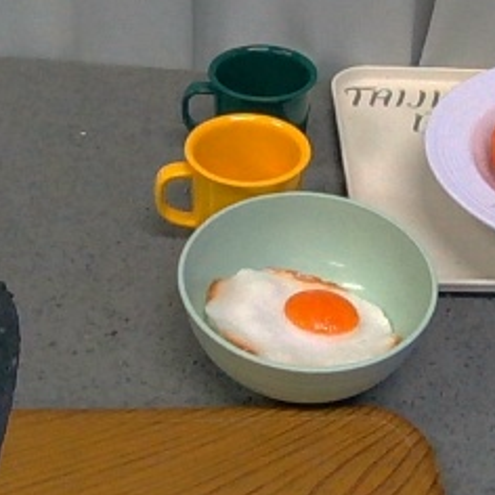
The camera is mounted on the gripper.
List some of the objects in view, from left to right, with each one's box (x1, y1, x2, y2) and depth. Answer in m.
yellow mug: [153, 113, 313, 229], 0.531 m
light green bowl: [178, 191, 438, 405], 0.487 m
dark green mug: [182, 44, 317, 130], 0.622 m
fried egg: [206, 268, 401, 367], 0.446 m

